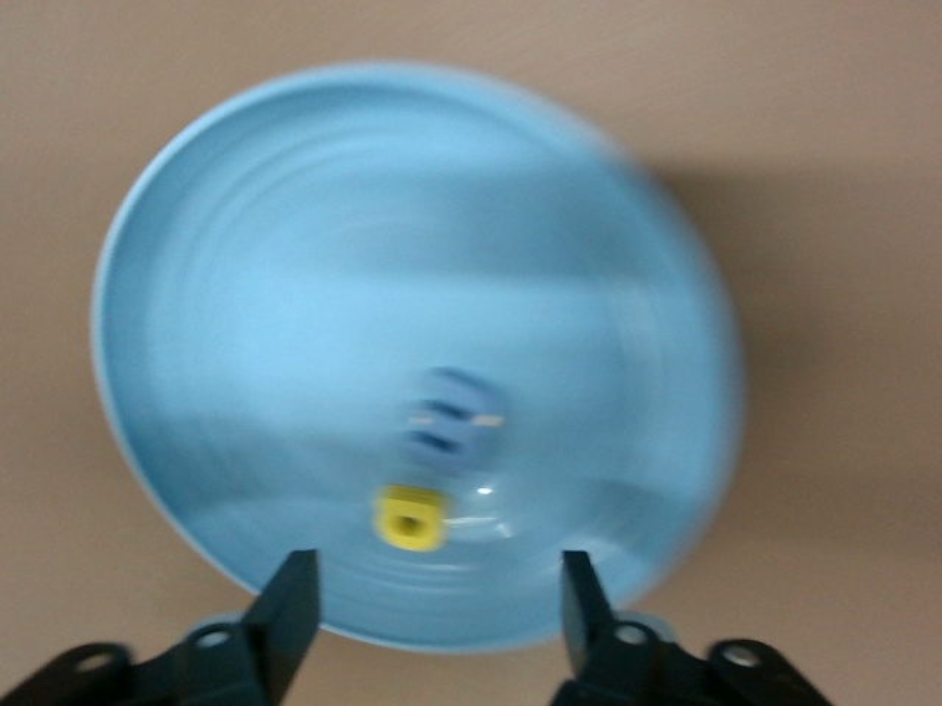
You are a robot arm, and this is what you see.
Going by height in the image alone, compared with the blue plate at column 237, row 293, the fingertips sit lower.
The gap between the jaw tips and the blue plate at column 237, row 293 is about 4in.
